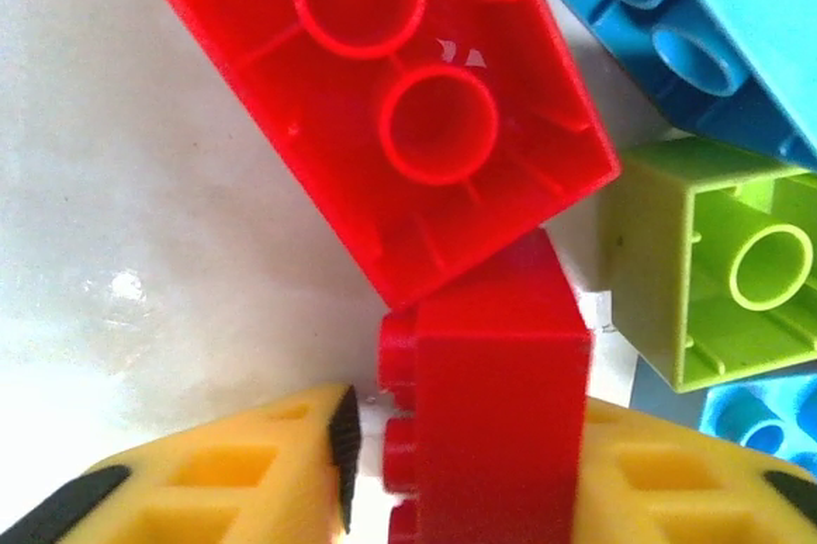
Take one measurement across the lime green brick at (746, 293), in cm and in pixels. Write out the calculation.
Real size ≈ 3.2 cm
Opposite edges: (743, 376), (753, 155)
Apparent size = √((753 - 743)² + (376 - 155)²) = 221 px
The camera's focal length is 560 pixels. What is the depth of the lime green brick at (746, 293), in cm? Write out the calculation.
Depth = focal length × real size / apparent size = 560 × 3.2 / 221 = 8.1 cm
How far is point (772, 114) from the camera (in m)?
0.068
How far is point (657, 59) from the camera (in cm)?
8.1
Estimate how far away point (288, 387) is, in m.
0.092
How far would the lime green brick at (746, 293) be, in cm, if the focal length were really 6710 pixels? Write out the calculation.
Depth = focal length × real size / apparent size = 6710 × 3.2 / 221 = 97.2 cm
